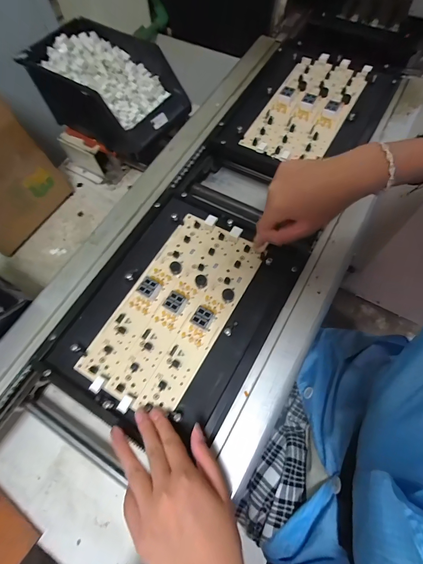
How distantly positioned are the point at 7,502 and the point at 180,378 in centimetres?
29.9

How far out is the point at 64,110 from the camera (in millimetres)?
551

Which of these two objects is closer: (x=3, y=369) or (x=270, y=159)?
(x=3, y=369)

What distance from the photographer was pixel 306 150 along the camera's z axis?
47.9 centimetres

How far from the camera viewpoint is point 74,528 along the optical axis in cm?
38.4

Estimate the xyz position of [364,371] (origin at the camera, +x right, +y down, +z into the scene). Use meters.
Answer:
(0.231, 0.134, 0.446)

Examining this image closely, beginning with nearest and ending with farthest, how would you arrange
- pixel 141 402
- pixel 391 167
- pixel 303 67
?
pixel 391 167 < pixel 141 402 < pixel 303 67

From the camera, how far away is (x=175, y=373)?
352 millimetres

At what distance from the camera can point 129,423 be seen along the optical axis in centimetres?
32.6

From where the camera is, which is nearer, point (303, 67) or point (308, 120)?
point (308, 120)

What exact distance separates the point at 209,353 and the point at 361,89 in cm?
54.8

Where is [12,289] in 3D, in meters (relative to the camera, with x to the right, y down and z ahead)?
(-0.271, 0.010, 0.405)

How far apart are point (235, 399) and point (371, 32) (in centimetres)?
76.5

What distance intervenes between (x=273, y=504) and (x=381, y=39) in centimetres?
88.4

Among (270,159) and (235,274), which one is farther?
(270,159)

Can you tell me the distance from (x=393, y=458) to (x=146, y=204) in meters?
0.419

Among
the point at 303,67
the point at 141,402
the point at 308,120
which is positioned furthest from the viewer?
the point at 303,67

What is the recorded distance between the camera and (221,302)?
1.264 ft

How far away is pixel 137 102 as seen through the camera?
0.521 m

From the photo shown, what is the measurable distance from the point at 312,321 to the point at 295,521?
29.7 cm

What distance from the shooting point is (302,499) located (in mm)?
435

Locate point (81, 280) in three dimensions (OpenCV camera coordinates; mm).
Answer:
(-176, -2, 401)

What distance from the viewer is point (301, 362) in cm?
34.4
